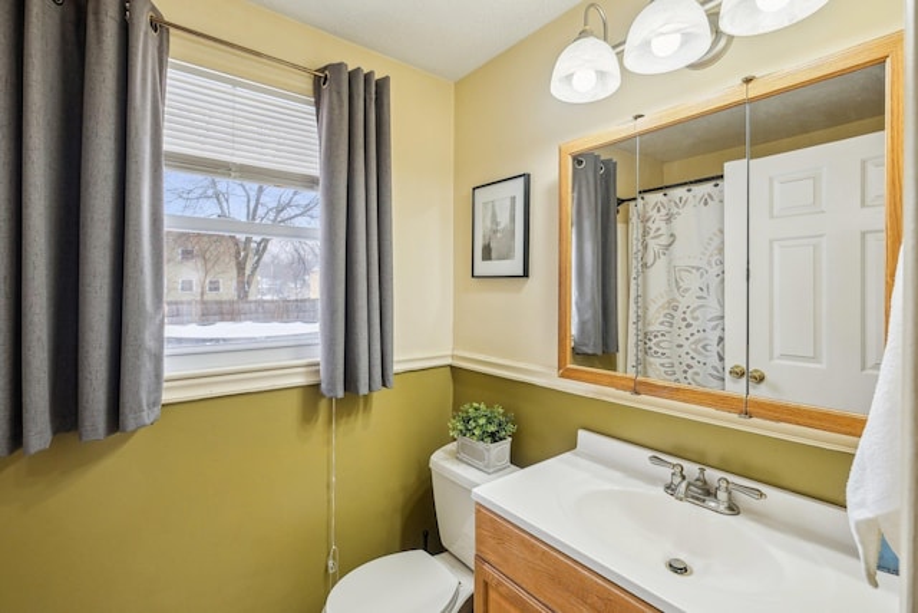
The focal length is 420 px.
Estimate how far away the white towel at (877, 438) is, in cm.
46.7
